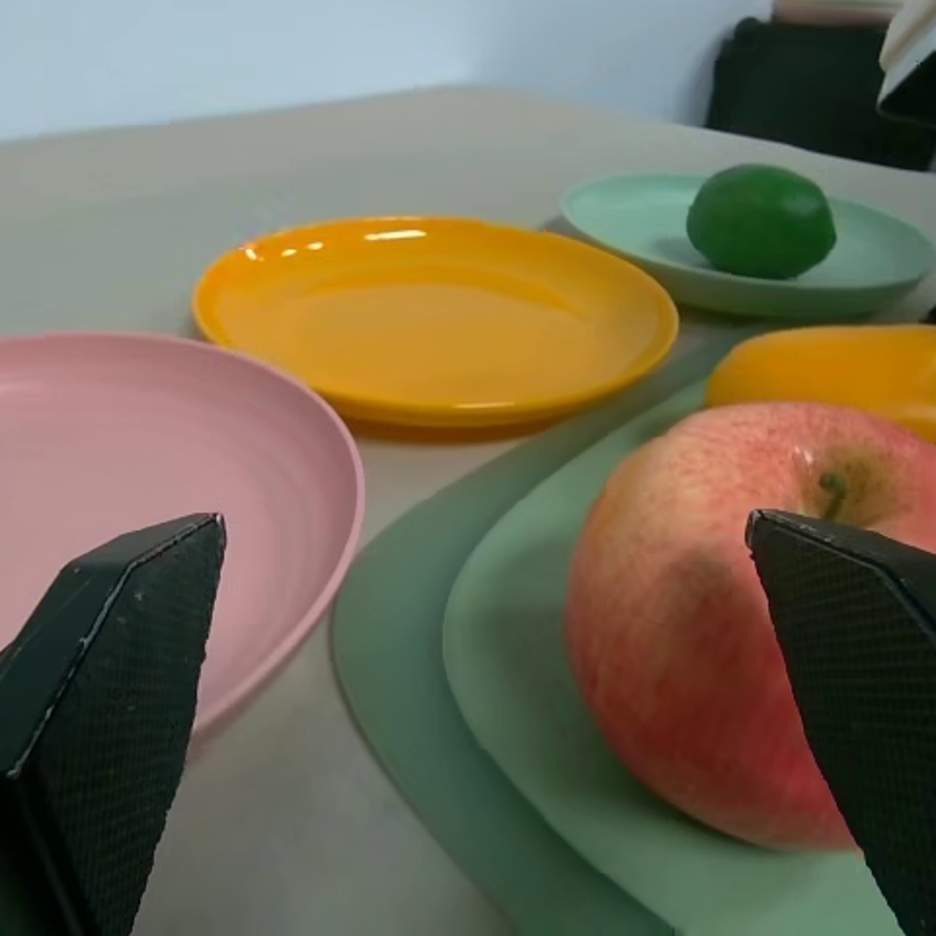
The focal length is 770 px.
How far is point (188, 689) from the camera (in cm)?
8.9
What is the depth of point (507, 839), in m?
0.137
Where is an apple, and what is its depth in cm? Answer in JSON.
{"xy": [677, 658], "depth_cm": 11.2}
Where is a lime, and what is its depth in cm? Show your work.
Location: (759, 219)
Edges: (689, 214), (833, 229)
Span in pixels = √((833 - 689)² + (229 - 214)²) = 145 px
Physical span ≈ 6.5 cm
Distance from the camera = focal length × physical span / span in pixels = 770 × 6.5 / 145 = 34.5 cm
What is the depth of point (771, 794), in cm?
11.0
